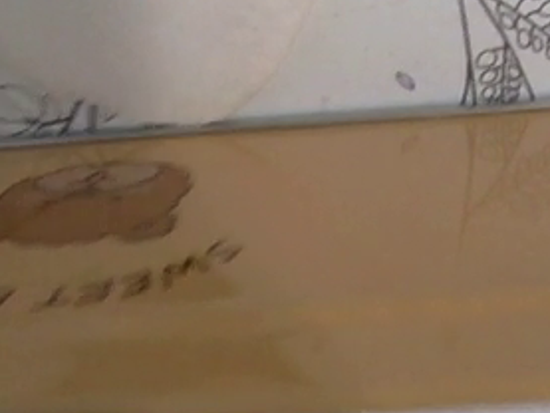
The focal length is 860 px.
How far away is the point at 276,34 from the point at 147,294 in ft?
0.143

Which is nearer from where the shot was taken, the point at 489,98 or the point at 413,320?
the point at 413,320

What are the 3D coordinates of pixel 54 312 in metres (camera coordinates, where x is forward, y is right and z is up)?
(0.080, -0.020, -0.010)

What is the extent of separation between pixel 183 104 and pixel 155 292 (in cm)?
4.1

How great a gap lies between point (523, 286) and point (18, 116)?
7.6 cm

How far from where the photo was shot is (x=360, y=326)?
0.071 meters

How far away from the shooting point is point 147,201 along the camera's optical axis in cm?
9.9

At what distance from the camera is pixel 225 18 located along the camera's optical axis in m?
0.110

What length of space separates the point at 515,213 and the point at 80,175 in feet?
0.177

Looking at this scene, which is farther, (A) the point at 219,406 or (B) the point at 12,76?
(B) the point at 12,76

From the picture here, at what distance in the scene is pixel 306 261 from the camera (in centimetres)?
8.3

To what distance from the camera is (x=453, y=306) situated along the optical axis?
7.2 cm

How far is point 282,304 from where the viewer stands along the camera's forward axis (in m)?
0.076

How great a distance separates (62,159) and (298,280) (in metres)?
0.048

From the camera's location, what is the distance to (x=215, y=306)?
0.253ft

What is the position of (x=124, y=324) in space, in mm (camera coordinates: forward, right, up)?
(76, -13, -10)

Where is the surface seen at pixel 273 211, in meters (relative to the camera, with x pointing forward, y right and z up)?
(0.093, 0.000, -0.001)

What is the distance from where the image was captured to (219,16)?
110 mm

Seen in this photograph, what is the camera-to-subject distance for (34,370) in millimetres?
72

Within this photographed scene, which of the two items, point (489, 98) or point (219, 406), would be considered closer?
point (219, 406)
